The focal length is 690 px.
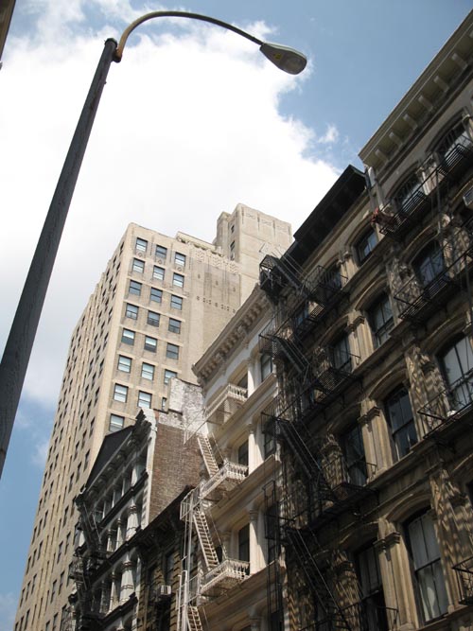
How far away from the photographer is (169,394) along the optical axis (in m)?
44.9

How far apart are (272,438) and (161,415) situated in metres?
14.9

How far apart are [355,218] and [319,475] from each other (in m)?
10.6

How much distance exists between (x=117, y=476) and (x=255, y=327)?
57.3 feet

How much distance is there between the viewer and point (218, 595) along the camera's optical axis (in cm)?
2734

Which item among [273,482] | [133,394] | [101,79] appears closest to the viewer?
[101,79]

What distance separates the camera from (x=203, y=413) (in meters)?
36.6

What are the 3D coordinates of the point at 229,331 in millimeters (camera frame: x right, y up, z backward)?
(-364, -825, -35375)

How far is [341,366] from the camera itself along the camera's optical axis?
24.0m

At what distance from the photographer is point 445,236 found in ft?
70.6

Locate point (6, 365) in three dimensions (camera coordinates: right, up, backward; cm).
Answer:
(-231, -50, -692)

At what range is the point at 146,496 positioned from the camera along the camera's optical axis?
38906 mm

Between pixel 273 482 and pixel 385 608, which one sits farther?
pixel 273 482

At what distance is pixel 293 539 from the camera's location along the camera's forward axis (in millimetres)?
22734

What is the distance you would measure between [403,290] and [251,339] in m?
12.8

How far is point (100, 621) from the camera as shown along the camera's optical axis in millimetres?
39719

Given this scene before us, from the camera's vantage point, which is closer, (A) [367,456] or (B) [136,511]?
(A) [367,456]

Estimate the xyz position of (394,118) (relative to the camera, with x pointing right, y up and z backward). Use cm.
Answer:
(593, 737, -2581)

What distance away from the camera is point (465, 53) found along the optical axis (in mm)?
23547

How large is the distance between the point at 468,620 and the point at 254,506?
13364mm

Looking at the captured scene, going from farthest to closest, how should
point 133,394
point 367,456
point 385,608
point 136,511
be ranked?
point 133,394 > point 136,511 > point 367,456 > point 385,608

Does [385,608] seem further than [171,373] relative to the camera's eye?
No

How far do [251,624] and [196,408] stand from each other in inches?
836
